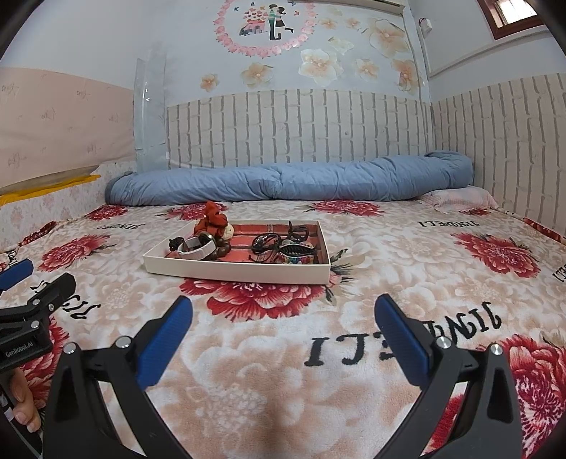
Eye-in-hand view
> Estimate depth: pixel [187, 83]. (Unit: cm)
About 116.2 centimeters
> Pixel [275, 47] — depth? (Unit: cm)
About 107.4 centimeters
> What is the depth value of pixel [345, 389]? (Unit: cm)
About 15.0 centimeters
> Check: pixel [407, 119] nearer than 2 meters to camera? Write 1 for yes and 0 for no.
1
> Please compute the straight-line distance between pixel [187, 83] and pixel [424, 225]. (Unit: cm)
About 156.5 centimeters
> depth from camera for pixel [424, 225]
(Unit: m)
About 0.570 meters
